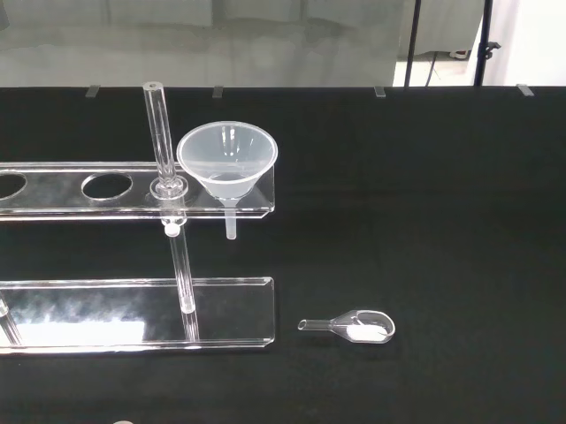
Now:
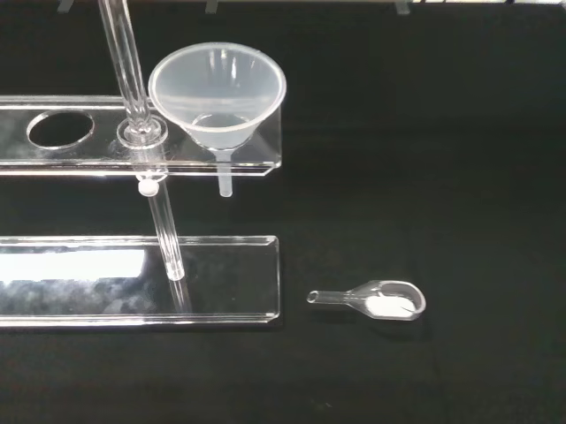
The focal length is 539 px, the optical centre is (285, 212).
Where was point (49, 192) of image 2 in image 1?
[81, 244]
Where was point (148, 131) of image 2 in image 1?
[173, 187]
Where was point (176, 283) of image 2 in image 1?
[188, 315]
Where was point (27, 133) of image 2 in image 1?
[81, 189]
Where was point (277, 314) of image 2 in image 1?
[272, 340]
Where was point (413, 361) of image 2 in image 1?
[386, 376]
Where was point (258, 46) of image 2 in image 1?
[259, 124]
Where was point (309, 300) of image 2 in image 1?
[299, 328]
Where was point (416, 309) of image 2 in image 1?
[388, 333]
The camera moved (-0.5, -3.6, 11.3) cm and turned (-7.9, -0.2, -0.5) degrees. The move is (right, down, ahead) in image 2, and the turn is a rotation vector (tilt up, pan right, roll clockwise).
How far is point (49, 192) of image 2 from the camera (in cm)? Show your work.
In image 1: (81, 244)
Lens distortion: small
With the camera's turn undone = (81, 244) rotated by (7.9, 0.2, 0.5) degrees = (83, 168)
Shift in x = 83 - 49 = 34 px
Pixels from centre = 83 - 285 = -202 px
Depth = (focal length * move right - pixels from centre * move ahead) / shift = (539 * (-0.5) - (-202) * 11.3) / 34 = (-269.5 - (-2282.6)) / 34 = 2013.1 / 34 = 59.2 cm
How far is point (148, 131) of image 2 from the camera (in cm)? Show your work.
In image 1: (173, 187)
Lens distortion: small
With the camera's turn undone = (173, 187) rotated by (7.9, 0.2, 0.5) degrees = (174, 111)
Shift in x = 174 - 148 = 26 px
Pixels from centre = 174 - 285 = -111 px
Depth = (focal length * move right - pixels from centre * move ahead) / shift = (539 * (-0.5) - (-111) * 11.3) / 26 = (-269.5 - (-1254.3)) / 26 = 984.8 / 26 = 37.9 cm
